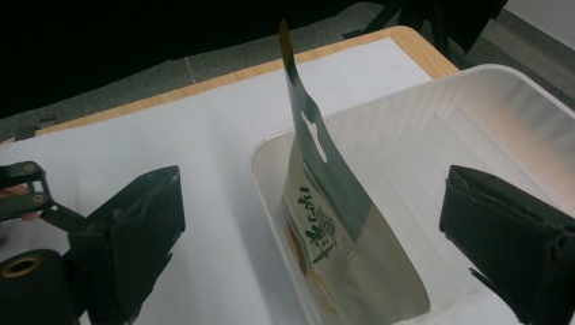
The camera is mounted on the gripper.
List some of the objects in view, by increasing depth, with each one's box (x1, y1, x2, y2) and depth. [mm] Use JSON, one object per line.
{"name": "green snack pouch", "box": [279, 22, 430, 325], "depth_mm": 132}
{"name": "clear plastic bin", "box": [251, 65, 575, 325], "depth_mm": 262}

